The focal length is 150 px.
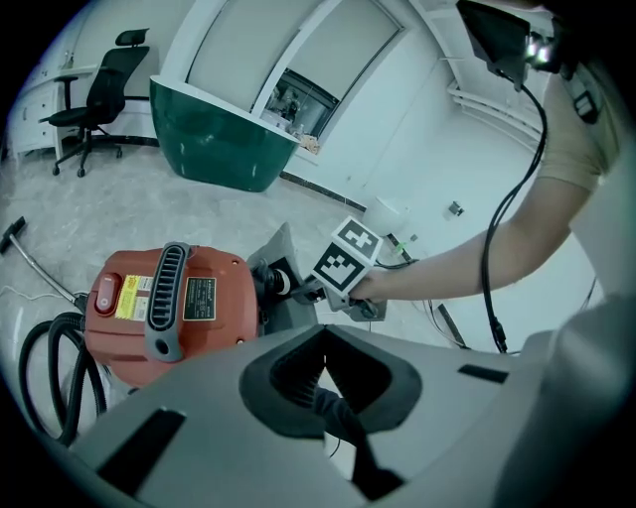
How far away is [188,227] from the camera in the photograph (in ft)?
2.073

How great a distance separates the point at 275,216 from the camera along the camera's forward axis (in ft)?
3.616

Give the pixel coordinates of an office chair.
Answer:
[100,100]

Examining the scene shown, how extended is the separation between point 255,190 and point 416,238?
80.89 inches

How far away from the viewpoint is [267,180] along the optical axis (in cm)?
113.3

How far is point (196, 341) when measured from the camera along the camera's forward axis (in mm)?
121

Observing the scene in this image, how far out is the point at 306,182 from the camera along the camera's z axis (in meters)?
1.843

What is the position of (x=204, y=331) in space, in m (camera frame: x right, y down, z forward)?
(-0.131, 0.088, 0.132)

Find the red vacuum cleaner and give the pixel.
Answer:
[170, 309]

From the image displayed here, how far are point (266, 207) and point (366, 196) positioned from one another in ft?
5.899

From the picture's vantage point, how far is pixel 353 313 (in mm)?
243

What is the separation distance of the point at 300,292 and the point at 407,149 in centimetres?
264.5

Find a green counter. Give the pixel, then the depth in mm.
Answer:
[224,140], 712 mm

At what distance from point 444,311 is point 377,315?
86.04 inches

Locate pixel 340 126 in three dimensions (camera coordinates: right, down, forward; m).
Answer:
(0.215, -1.474, 1.423)

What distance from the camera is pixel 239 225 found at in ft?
2.771

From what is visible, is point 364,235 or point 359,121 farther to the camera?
point 359,121

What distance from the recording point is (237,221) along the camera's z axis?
0.854 meters

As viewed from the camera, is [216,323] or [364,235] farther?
[364,235]

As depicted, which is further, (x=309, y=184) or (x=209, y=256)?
(x=309, y=184)
